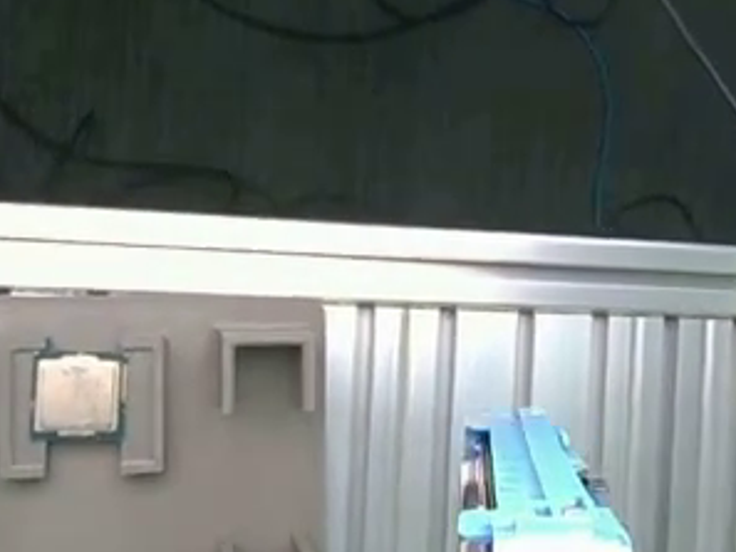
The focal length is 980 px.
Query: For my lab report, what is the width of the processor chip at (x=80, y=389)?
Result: My estimate is 3.5 cm.
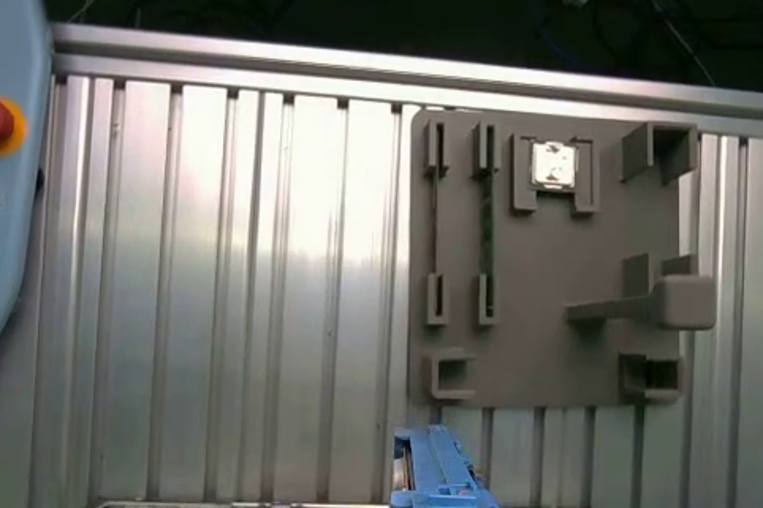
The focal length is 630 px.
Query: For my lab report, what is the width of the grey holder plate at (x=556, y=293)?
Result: My estimate is 20.0 cm.
